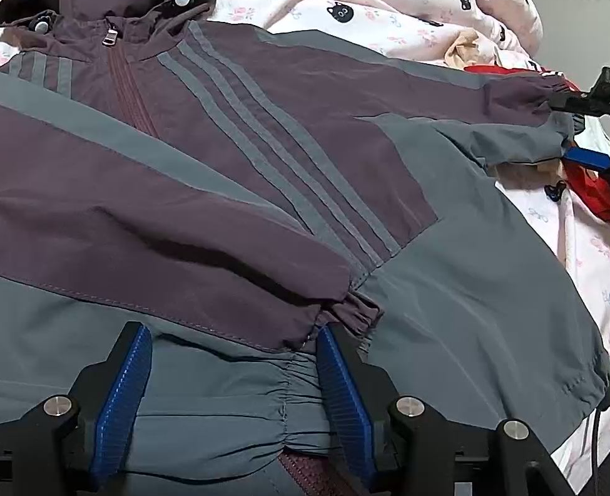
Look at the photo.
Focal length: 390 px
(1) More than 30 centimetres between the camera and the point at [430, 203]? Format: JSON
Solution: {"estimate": false}
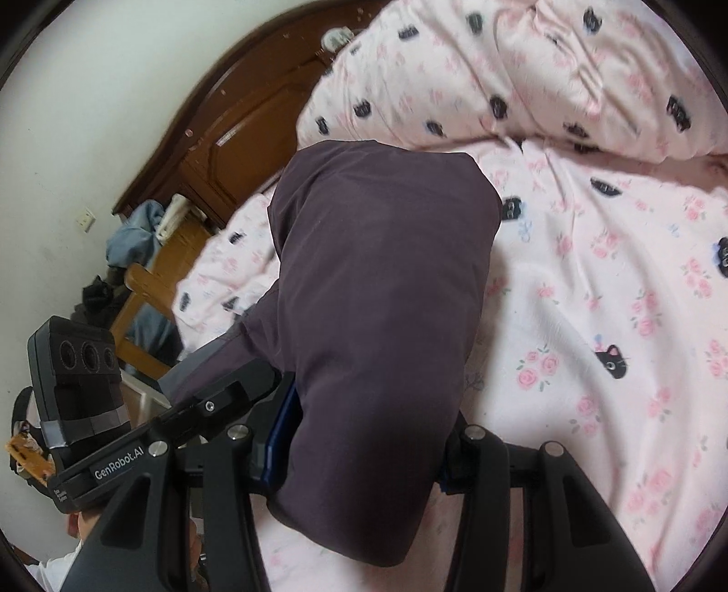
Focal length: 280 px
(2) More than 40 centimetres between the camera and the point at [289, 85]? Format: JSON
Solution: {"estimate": true}
